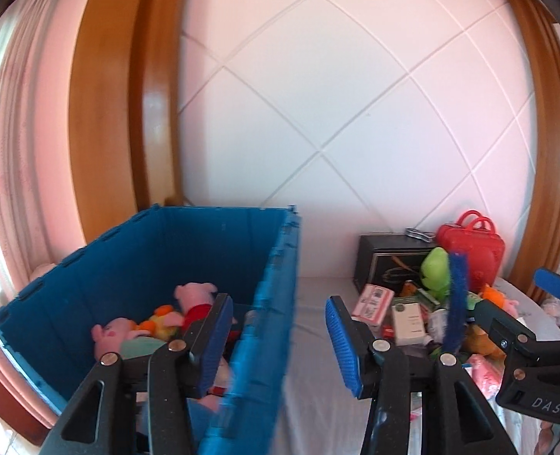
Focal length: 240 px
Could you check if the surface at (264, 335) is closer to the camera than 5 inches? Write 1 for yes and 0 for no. 0
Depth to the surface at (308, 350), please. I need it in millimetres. 517 millimetres
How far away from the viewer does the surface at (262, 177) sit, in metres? 0.720 metres
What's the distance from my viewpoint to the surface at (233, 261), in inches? 25.2 inches
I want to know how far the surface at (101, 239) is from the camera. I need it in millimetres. 394 millimetres
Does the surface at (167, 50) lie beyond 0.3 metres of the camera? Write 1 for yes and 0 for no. 1
